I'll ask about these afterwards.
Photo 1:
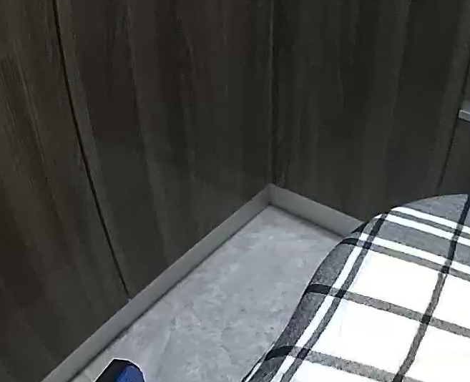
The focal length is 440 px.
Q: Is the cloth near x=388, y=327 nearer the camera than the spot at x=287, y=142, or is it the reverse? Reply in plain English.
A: Of the cloth near x=388, y=327 and the spot at x=287, y=142, the one in front from the camera's view is the cloth near x=388, y=327.
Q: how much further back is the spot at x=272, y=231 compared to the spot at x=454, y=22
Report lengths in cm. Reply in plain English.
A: The spot at x=272, y=231 is more remote from the camera than the spot at x=454, y=22 by 47.1 centimeters.
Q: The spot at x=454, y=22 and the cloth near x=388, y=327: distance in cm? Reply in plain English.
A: Measured point to point, the spot at x=454, y=22 and the cloth near x=388, y=327 are 54.8 centimeters apart.
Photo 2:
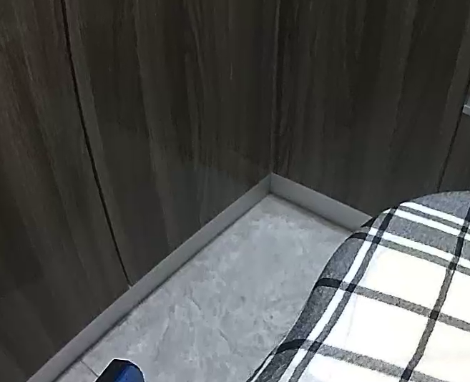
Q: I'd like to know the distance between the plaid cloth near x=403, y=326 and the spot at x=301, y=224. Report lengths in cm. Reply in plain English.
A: The estimated distance from the spot at x=301, y=224 to the plaid cloth near x=403, y=326 is 79.6 centimeters.
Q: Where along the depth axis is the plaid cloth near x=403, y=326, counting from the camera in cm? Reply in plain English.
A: The plaid cloth near x=403, y=326 has a depth from the camera of 26.2 centimeters.
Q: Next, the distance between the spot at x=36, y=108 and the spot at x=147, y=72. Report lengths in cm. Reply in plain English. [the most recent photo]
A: In the real scene, the spot at x=36, y=108 and the spot at x=147, y=72 are separated by 18.8 centimeters, point to point.
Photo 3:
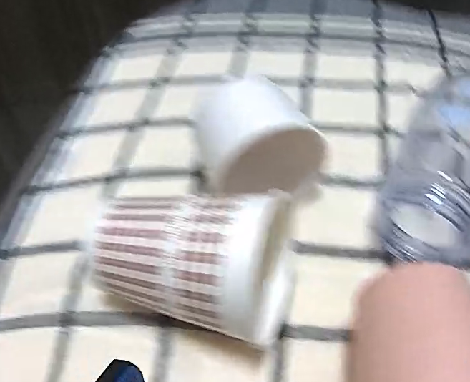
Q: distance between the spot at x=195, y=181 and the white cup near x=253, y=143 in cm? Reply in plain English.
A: From the spot at x=195, y=181 to the white cup near x=253, y=143 it is 7.9 centimeters.
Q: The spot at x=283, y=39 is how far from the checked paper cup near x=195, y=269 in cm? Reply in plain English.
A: The distance of the checked paper cup near x=195, y=269 from the spot at x=283, y=39 is about 28.3 centimeters.
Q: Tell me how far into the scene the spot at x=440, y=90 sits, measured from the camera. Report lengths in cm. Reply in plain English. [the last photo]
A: The spot at x=440, y=90 lies at roughly 24.7 centimeters from the camera.
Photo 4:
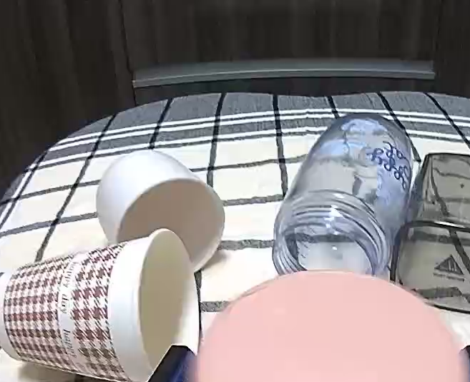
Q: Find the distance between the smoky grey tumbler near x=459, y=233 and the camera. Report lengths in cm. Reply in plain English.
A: The smoky grey tumbler near x=459, y=233 appears at a camera distance of 19.4 centimeters.
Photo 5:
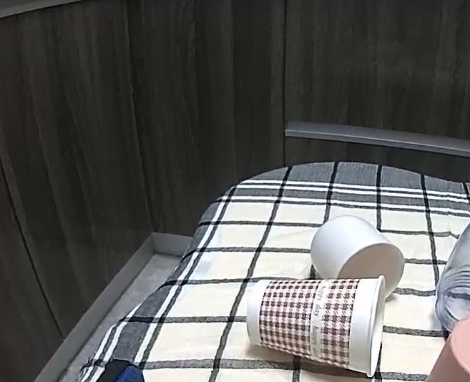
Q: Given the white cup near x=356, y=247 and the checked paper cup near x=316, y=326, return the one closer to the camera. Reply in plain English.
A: Of the checked paper cup near x=316, y=326 and the white cup near x=356, y=247, the one nearer the lens is the checked paper cup.
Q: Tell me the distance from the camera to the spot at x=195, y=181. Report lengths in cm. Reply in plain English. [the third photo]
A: The camera depth at the spot at x=195, y=181 is 29.1 centimeters.
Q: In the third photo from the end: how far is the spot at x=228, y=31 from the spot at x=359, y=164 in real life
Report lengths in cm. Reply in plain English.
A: Measured in 3D, the distance from the spot at x=359, y=164 to the spot at x=228, y=31 is 20.7 centimeters.
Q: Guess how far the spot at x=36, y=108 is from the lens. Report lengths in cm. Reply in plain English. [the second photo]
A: The distance from the camera to the spot at x=36, y=108 is 51.5 centimeters.
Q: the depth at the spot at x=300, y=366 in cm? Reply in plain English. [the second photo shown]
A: The spot at x=300, y=366 sits 24.5 centimeters from the camera.
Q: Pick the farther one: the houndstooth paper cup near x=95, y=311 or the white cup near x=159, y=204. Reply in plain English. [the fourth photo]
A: Comparing the houndstooth paper cup near x=95, y=311 with the white cup near x=159, y=204, the object at greater depth is the white cup.
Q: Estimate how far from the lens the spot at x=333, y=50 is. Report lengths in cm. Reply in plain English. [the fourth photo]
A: Looking through the camera, the spot at x=333, y=50 is about 78.7 centimeters away.
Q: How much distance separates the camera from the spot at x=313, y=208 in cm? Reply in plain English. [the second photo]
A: The range from the camera to the spot at x=313, y=208 is 104.4 centimeters.
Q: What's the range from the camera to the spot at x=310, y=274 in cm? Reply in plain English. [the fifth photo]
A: Relative to the camera, the spot at x=310, y=274 sits at a depth of 40.9 centimeters.
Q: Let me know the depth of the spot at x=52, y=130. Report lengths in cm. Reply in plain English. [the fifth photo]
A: The z-distance from the camera to the spot at x=52, y=130 is 81.7 centimeters.
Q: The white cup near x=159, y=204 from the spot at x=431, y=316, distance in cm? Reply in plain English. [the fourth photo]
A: distance from the white cup near x=159, y=204 to the spot at x=431, y=316 is roughly 17.2 centimeters
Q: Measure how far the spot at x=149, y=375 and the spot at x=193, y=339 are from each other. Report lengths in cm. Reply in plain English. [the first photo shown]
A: The real-world distance between the spot at x=149, y=375 and the spot at x=193, y=339 is approximately 11.5 centimeters.
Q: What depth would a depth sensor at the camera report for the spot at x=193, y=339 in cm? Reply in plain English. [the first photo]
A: The estimated depth of the spot at x=193, y=339 from the camera is 83.4 centimeters.
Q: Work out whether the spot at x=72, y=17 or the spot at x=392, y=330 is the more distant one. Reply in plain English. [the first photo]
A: Of the spot at x=72, y=17 and the spot at x=392, y=330, the one with the larger depth is the spot at x=72, y=17.
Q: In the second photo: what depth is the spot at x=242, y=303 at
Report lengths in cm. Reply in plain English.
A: From where the picture was taken, the spot at x=242, y=303 is about 88.2 centimeters away.
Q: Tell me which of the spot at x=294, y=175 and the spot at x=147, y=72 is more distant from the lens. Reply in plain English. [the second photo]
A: Of the spot at x=294, y=175 and the spot at x=147, y=72, the more remote from the camera is the spot at x=294, y=175.
